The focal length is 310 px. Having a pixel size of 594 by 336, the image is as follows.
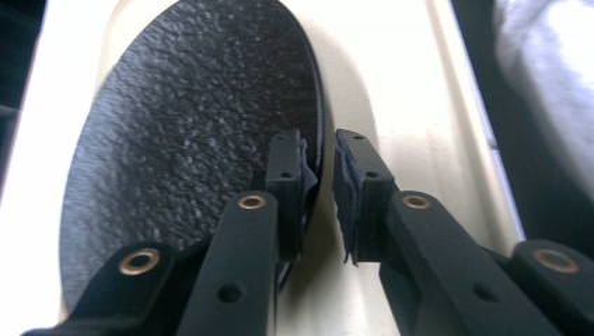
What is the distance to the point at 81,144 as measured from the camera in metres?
0.22

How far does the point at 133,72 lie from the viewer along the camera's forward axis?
211mm

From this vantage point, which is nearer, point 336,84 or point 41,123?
point 336,84

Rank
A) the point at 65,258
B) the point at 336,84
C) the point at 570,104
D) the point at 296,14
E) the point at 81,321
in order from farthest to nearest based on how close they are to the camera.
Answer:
1. the point at 65,258
2. the point at 296,14
3. the point at 336,84
4. the point at 570,104
5. the point at 81,321

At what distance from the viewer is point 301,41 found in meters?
0.15

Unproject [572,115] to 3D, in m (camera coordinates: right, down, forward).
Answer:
(0.084, -0.016, 0.092)

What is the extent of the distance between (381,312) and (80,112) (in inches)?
13.61

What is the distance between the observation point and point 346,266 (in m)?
0.12

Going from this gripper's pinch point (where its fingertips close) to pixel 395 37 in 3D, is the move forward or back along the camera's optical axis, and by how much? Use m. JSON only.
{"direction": "forward", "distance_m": 0.023}

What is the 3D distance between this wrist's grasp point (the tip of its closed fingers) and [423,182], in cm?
4.3

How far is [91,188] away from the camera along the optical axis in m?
0.20

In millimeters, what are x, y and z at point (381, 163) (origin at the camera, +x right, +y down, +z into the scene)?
(24, -1, 87)

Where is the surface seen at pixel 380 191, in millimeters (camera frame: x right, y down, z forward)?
(22, 6, 80)

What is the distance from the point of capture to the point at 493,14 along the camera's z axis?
4.45 inches

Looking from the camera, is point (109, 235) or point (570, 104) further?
point (109, 235)

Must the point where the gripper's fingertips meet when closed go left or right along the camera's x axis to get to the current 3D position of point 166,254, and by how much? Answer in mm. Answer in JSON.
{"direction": "left", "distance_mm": 32}

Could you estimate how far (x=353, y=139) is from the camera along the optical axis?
100mm

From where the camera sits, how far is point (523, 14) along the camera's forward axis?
10.6 cm

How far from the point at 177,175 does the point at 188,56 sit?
76 mm

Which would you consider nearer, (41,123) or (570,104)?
(570,104)

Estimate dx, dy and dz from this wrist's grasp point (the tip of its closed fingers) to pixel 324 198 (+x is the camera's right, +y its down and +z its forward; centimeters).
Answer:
(0.6, 1.6, 1.3)

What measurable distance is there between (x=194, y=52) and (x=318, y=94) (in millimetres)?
99

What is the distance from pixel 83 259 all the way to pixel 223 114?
0.424ft

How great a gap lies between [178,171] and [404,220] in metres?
0.14

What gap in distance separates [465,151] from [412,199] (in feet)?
0.14

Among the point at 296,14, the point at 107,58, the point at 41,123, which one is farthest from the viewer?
the point at 41,123

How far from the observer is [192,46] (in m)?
0.19
